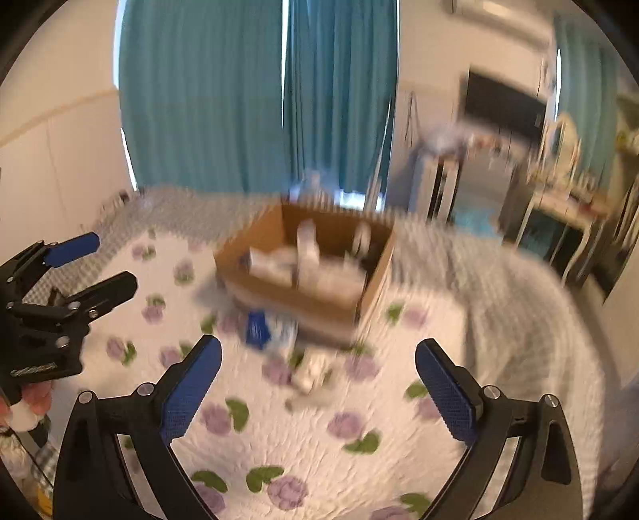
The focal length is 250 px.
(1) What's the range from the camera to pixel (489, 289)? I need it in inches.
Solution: Depth: 15.4 inches.
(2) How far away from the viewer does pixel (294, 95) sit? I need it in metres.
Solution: It's about 1.721 metres away.
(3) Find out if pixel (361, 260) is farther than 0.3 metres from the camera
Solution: yes
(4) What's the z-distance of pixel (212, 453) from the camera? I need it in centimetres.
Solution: It's 21.9 centimetres away.
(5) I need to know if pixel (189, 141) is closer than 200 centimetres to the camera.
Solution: yes
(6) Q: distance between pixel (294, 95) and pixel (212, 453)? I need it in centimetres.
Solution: My estimate is 227.2 centimetres.
